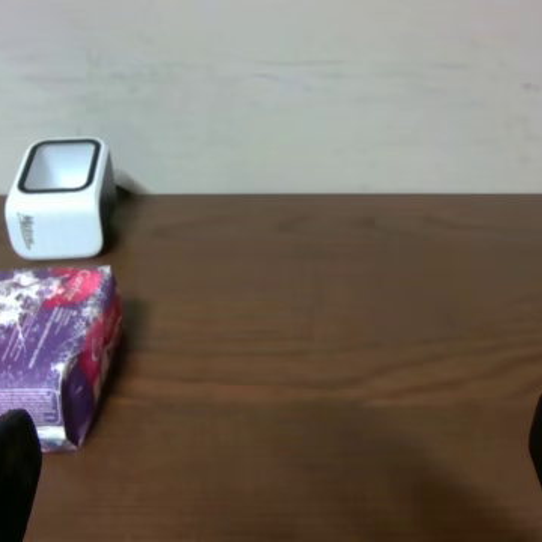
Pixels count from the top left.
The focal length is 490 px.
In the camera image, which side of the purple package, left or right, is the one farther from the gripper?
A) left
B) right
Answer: A
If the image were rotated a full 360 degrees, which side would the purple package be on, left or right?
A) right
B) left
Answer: B
